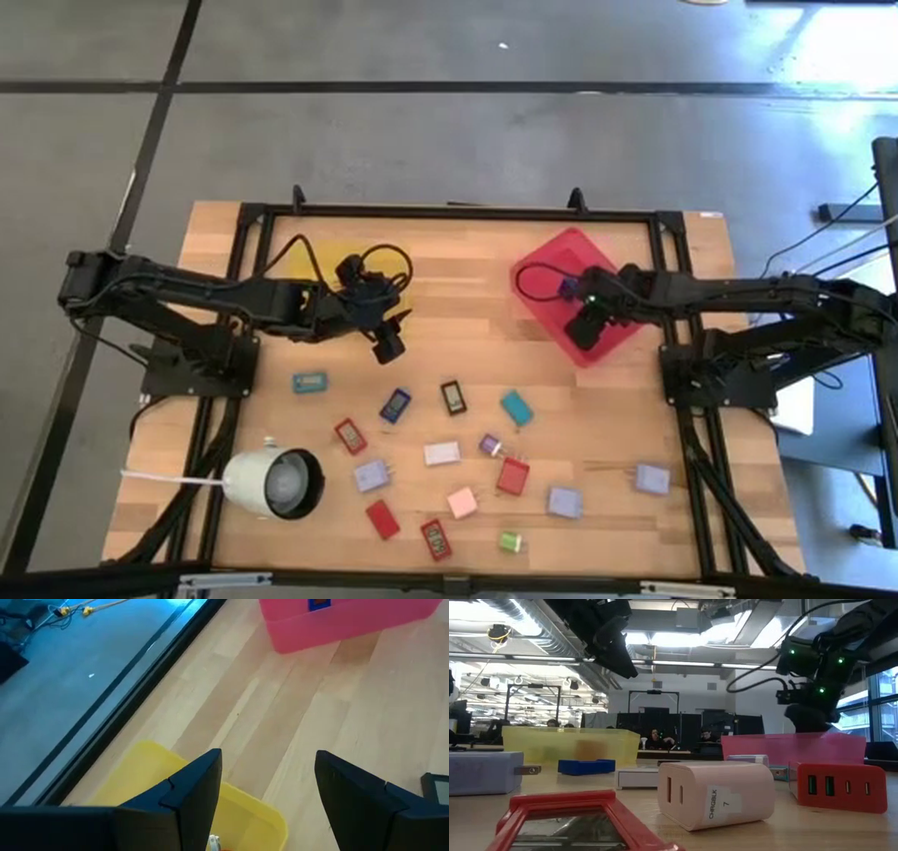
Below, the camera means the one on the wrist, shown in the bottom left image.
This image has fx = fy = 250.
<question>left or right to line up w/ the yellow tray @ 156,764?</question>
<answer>left</answer>
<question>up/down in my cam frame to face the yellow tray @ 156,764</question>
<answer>down</answer>
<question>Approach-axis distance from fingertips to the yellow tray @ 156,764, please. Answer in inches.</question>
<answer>6.2</answer>
